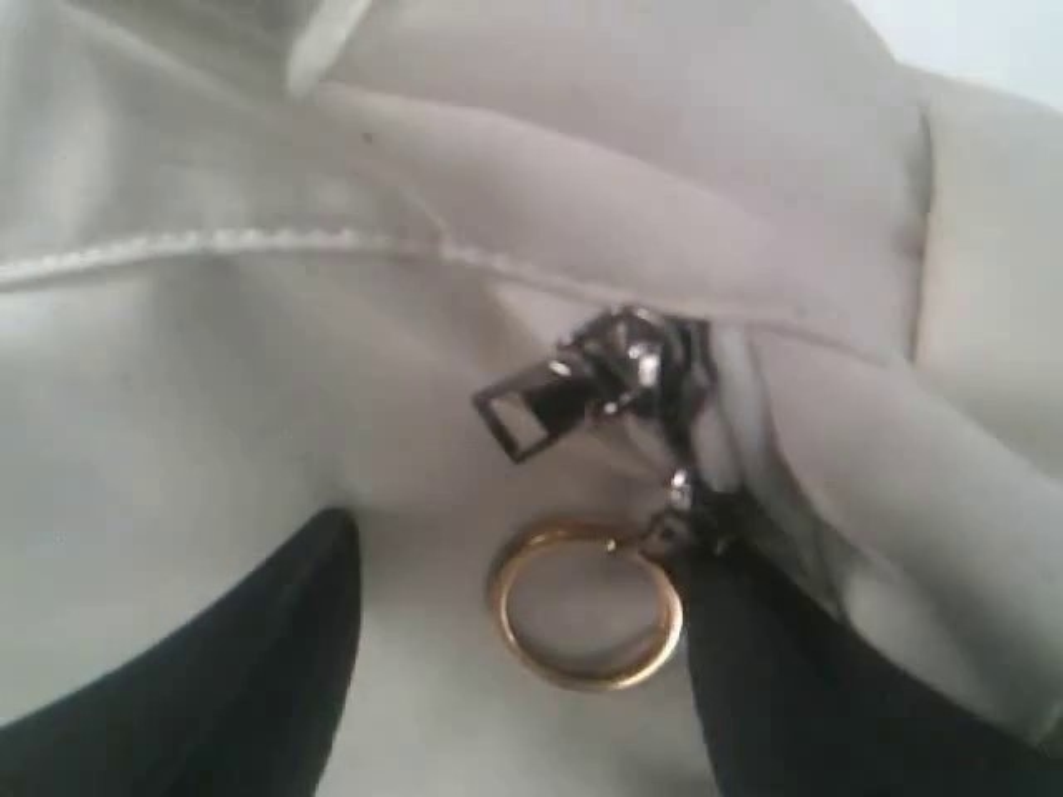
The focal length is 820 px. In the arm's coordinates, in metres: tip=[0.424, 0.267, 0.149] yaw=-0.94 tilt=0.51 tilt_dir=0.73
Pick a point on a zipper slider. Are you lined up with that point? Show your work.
Zipper slider: at (598, 391)
Going straight down, the gripper lands at: (525, 583)
Error right in the picture ≈ 0.010 m
Error up in the picture ≈ 0.025 m
Picture right, in the arm's axes = (cos(yaw), sin(yaw)) = (cos(-0.94), sin(-0.94)) = (0.590, -0.808)
Picture up, in the arm's axes = (-sin(yaw), cos(yaw)) = (0.808, 0.590)
Move = error right * picture right + error up * picture up = 0.010 * (0.590, -0.808) + 0.025 * (0.808, 0.590) = (0.026, 0.007) m
New position = tip + move = (0.424, 0.267) + (0.026, 0.007) = (0.450, 0.274) m
Length of the move = sqrt(0.026^2 + 0.007^2) = 0.027 m
Lined up (within 0.02 m)? 0.027 >= 0.02, so no
